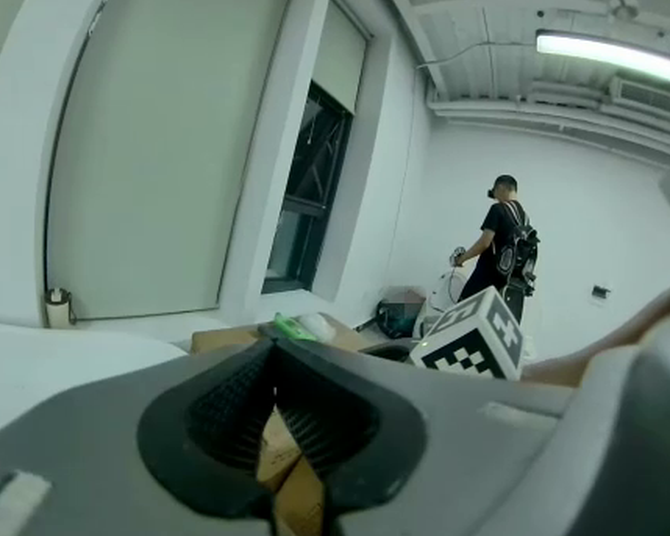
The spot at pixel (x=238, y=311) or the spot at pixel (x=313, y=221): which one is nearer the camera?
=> spot at pixel (x=238, y=311)
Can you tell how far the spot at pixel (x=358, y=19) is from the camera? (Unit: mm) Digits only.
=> 1234
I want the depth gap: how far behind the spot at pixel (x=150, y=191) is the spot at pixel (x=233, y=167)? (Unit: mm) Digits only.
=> 263
